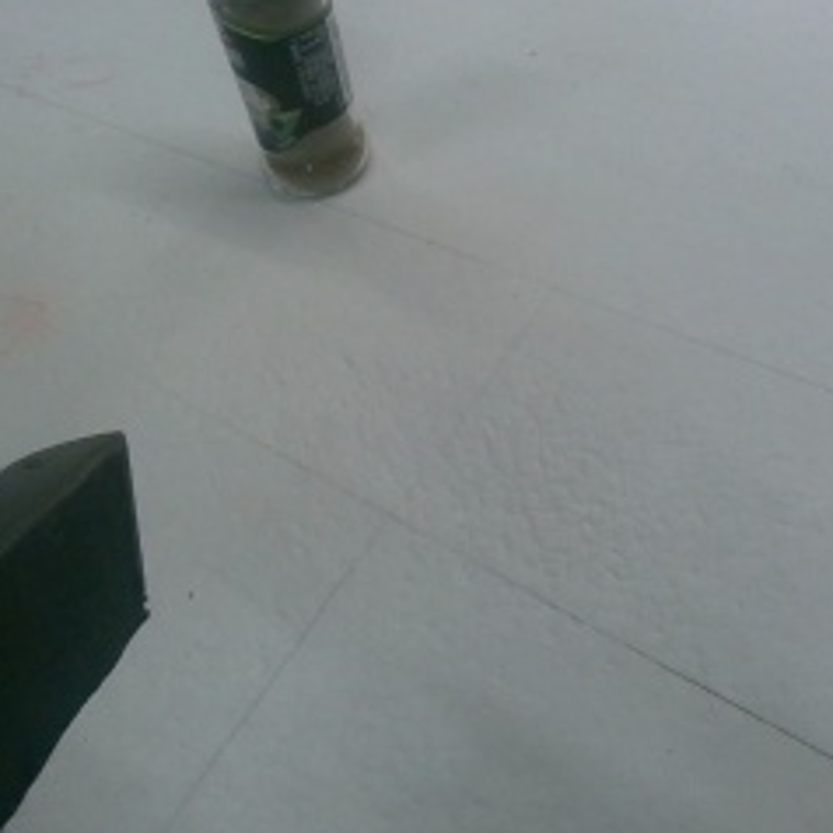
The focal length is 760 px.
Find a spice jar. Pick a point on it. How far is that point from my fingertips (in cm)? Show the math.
Where the fingertips would meet: pixel (499, 471), depth ≈ 11.2 cm
Spice jar: pixel (309, 96), depth ≈ 24.5 cm
Ahead = object depth - fingertip depth = 24.5 - 11.2 = 13.3 cm
Right of the fingertips ≈ -5.0 cm
Down from the fingertips ≈ -11.1 cm
Total distance = √(ahead² + right² + down²) = √(13.3² + (-5.0)² + (-11.1)²) = 18.0 cm
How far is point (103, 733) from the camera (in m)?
0.18
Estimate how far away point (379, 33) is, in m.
0.34
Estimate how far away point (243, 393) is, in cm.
22.9
